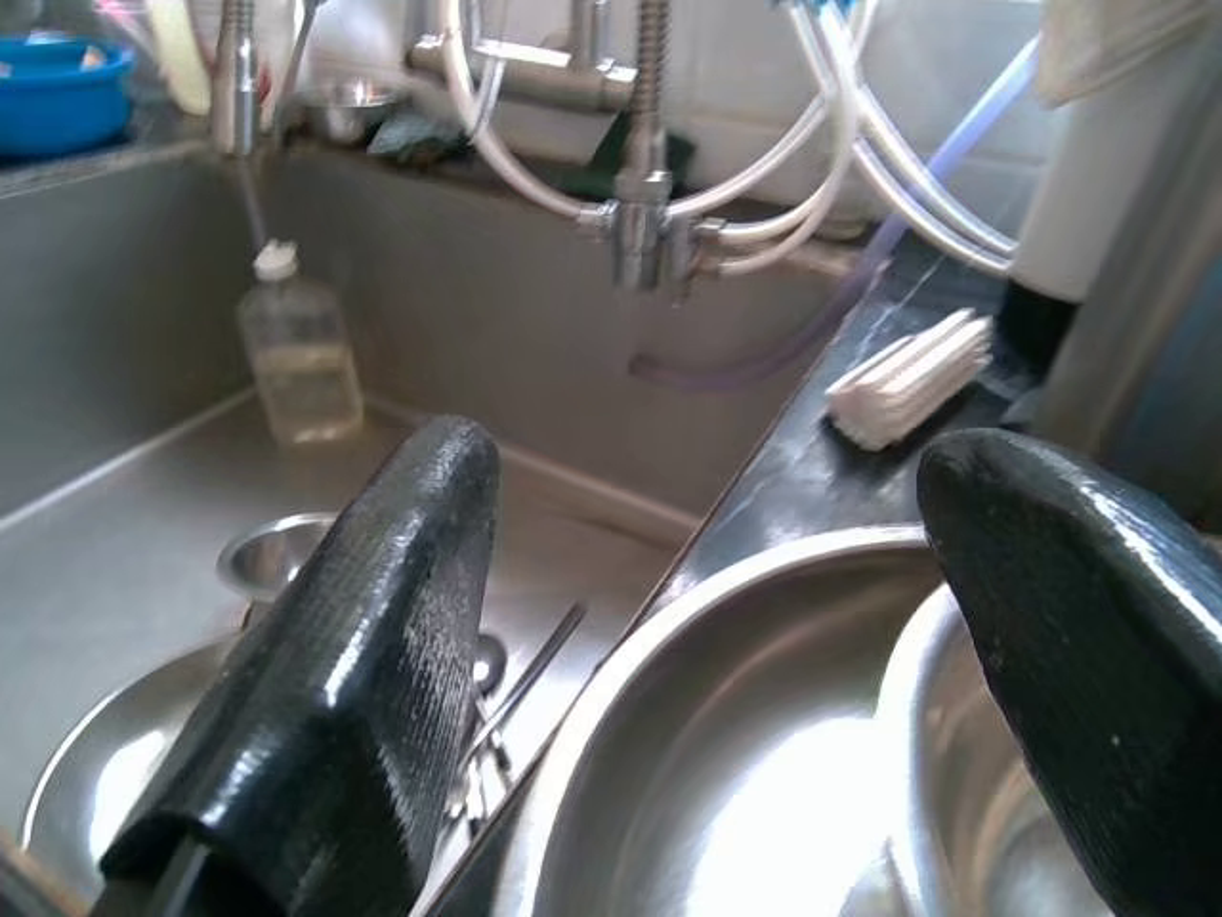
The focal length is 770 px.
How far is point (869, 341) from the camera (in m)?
0.333
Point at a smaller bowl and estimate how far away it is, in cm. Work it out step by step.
Position in the image: (346, 109)
Opposite edges: (308, 124), (403, 93)
Apparent span = √((403 − 308)² + (124 − 93)²) = 100 px
Actual span ≈ 7.5 cm
Distance = focal length × actual span ÷ apparent span = 770 × 7.5 ÷ 100 = 57.8 cm
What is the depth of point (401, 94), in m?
0.575
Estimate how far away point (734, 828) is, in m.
0.155
